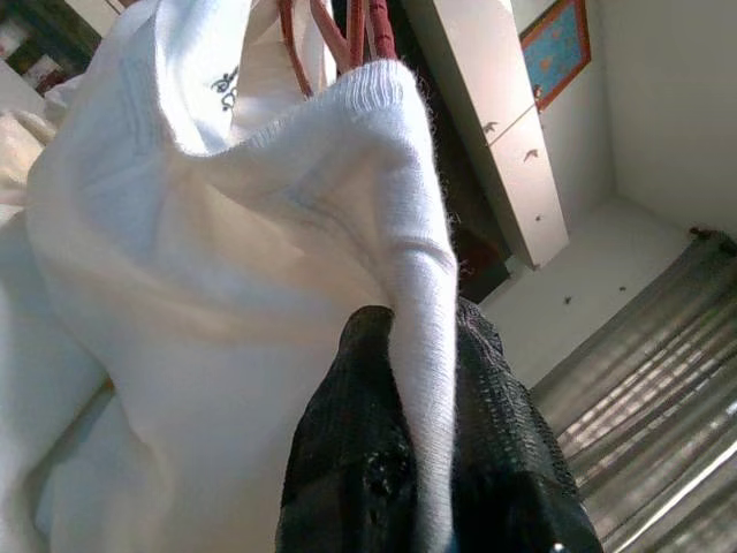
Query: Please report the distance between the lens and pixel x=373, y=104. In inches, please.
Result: Estimated at 2.6 inches.
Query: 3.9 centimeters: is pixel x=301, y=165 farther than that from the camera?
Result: yes
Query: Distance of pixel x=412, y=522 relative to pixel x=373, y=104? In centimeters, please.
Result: Roughly 5.5 centimeters.
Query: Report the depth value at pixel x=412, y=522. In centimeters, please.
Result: That's 5.6 centimeters.
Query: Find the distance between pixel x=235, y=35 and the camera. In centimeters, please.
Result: That's 15.1 centimeters.
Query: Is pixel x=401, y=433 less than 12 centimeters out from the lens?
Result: yes
